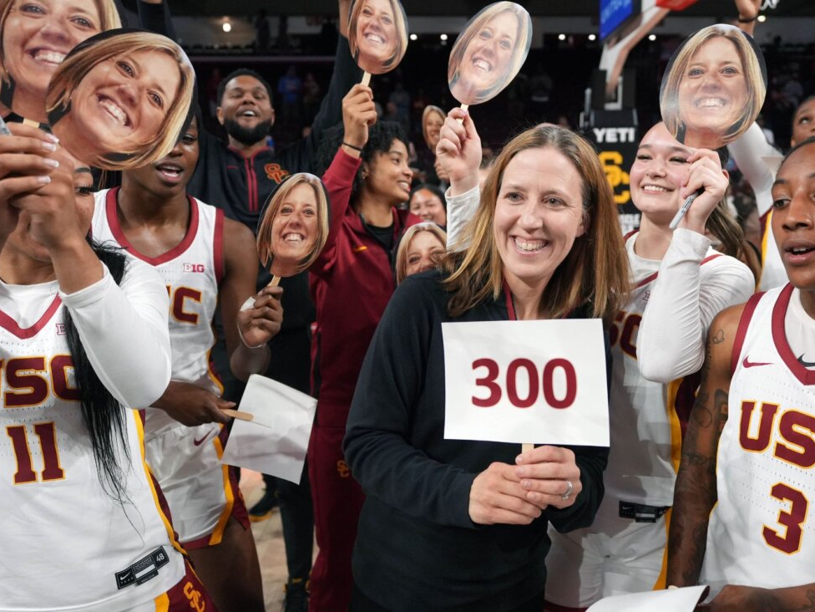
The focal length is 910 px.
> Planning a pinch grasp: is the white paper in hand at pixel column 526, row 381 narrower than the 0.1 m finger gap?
no
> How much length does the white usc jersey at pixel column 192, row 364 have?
0.81 m
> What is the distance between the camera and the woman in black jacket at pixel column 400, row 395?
1.55 m
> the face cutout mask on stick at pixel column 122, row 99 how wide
0.22 m
